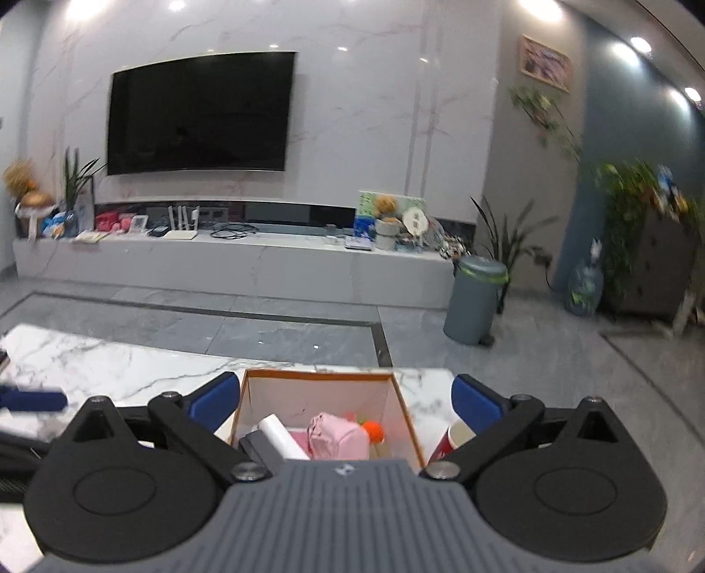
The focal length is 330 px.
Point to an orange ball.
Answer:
[373,430]

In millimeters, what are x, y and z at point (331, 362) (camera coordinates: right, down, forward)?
(-62, 258, 1331)

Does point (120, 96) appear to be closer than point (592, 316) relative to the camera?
Yes

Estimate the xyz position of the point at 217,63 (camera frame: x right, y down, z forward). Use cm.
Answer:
(-70.2, -128.1, 135.9)

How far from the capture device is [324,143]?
1691 mm

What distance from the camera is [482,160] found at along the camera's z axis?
5.713 ft

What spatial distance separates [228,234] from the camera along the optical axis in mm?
1794

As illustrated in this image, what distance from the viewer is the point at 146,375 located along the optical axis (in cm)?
53.0

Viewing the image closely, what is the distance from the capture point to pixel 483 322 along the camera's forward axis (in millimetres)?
1484

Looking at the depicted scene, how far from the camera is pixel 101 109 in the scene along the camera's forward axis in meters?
1.44

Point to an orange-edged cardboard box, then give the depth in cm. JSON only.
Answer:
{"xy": [317, 375], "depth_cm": 44.2}

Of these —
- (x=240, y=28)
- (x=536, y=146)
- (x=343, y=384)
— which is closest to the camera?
(x=343, y=384)

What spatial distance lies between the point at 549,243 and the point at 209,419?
2409mm

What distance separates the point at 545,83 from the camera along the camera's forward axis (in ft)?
4.95

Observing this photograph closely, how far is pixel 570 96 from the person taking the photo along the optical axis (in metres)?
1.53

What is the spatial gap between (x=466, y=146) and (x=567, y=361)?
1.34 m

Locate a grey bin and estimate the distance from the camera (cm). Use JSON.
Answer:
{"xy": [474, 304], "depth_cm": 144.9}

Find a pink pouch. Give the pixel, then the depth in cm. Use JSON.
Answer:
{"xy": [337, 434], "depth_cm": 33.7}

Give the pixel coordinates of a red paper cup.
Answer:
(454, 441)

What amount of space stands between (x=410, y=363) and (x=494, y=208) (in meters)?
1.17

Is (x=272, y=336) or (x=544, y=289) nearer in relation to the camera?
(x=272, y=336)

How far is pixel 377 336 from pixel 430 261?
0.52 meters

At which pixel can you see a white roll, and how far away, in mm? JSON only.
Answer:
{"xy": [282, 437], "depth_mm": 372}
